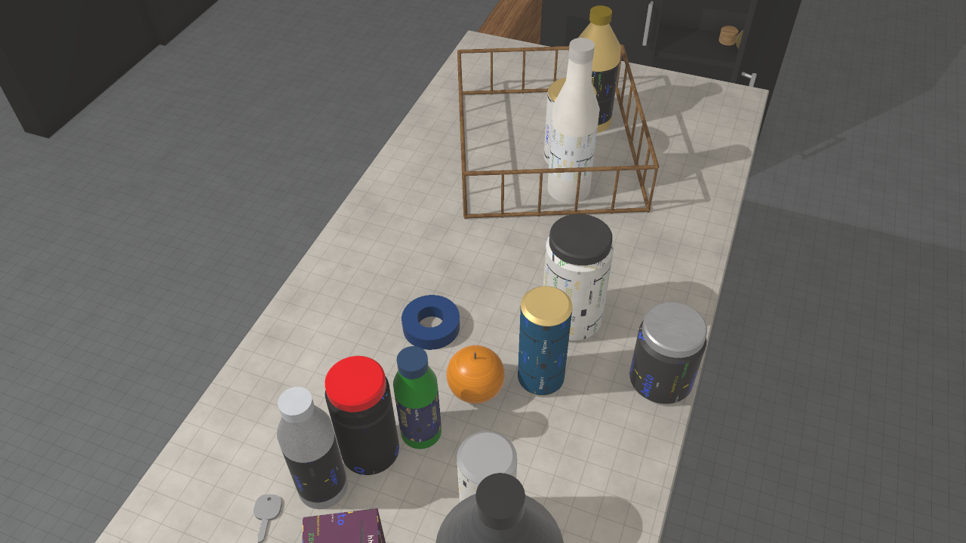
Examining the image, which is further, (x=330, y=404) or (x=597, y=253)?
(x=597, y=253)

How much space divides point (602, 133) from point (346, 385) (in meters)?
0.64

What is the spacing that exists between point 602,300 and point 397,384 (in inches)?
10.44

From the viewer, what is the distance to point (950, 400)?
1.80m

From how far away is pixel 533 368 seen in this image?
0.86 meters

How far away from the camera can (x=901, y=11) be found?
290.9 centimetres

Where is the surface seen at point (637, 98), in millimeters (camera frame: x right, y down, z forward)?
(219, -246, 1138)

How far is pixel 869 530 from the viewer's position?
1.60 meters

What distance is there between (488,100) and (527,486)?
0.67 meters

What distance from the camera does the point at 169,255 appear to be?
2121mm

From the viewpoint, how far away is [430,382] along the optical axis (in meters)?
0.79

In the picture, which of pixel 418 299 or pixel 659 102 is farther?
pixel 659 102

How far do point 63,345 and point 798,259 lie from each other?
6.064 feet

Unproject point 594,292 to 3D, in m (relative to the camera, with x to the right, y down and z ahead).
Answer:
(0.123, 0.024, 0.888)

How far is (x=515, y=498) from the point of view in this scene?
48.5 cm

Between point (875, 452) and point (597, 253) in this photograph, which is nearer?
point (597, 253)

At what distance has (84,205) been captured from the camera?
2253 mm
